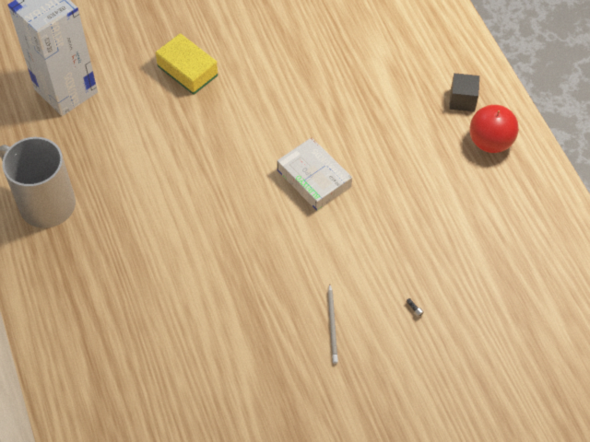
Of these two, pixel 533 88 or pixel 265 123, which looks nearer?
pixel 265 123

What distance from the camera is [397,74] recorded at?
1764 millimetres

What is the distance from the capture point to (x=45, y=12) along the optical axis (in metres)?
1.57

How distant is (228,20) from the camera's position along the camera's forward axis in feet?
5.97

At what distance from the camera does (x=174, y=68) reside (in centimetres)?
172.4

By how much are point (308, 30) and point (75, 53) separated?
0.40m

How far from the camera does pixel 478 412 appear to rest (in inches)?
57.60

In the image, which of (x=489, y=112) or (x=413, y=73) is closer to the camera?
(x=489, y=112)

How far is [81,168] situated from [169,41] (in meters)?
0.26

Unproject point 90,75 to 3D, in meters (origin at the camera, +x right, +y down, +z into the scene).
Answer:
(-0.317, -0.226, 1.699)

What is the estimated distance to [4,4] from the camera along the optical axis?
183.7 centimetres

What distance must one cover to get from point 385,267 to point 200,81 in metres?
0.43

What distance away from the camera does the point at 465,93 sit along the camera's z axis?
169.3 cm

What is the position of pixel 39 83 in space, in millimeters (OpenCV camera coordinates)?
(-398, -214, 1700)

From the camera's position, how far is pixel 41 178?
5.375 feet

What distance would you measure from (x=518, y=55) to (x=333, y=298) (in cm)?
133.3
